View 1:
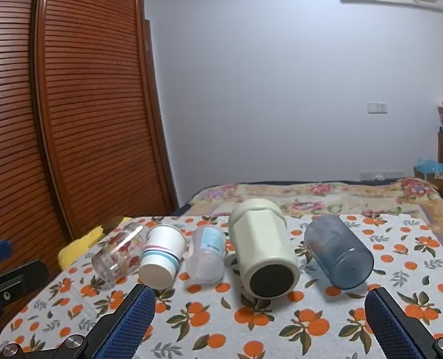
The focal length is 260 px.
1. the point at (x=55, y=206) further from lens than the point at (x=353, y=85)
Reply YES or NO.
NO
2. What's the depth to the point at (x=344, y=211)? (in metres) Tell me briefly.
Looks like 1.07 metres.
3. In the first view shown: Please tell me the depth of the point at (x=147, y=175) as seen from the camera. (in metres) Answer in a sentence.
The depth is 1.39 metres.
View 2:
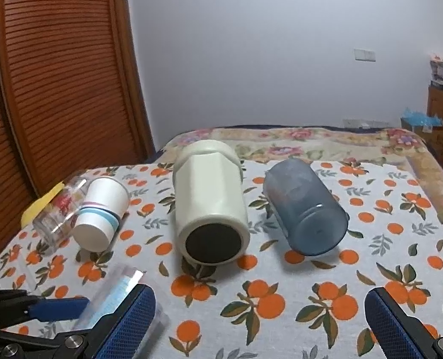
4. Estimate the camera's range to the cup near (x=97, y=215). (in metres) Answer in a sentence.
I'd estimate 0.29 metres.
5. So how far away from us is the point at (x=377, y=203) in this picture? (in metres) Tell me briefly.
Looks like 0.30 metres.
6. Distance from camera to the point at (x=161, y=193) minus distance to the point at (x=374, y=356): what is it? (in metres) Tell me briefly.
Around 0.27 metres deeper.
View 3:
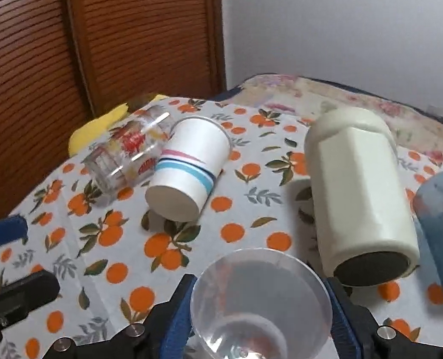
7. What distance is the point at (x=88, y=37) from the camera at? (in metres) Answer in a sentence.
It's 0.66 metres away.
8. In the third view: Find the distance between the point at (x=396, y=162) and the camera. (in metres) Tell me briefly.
0.17 metres or so.
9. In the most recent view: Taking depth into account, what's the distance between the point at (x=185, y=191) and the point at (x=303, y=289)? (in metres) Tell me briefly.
Somewhere around 0.13 metres.
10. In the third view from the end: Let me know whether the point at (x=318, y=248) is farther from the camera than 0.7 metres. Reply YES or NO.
NO
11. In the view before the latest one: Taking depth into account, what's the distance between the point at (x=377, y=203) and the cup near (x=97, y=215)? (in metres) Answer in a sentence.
That's roughly 0.36 metres.
